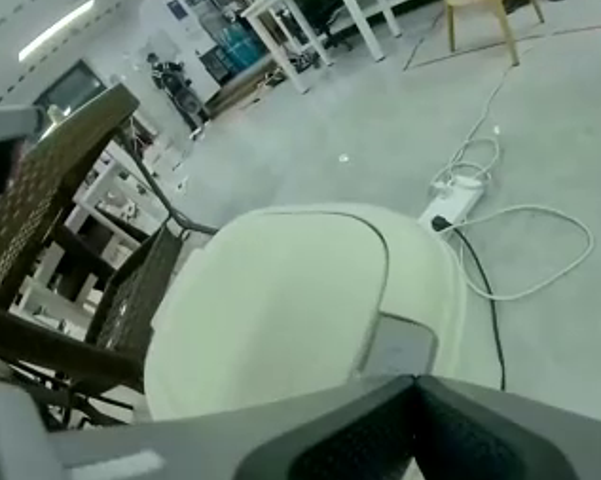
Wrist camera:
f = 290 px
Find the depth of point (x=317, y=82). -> about 2.26 meters
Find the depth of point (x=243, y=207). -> about 1.49 meters
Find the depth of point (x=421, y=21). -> about 1.84 meters
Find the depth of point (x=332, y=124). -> about 1.44 meters
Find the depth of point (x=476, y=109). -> about 0.78 meters
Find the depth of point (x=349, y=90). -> about 1.65 meters
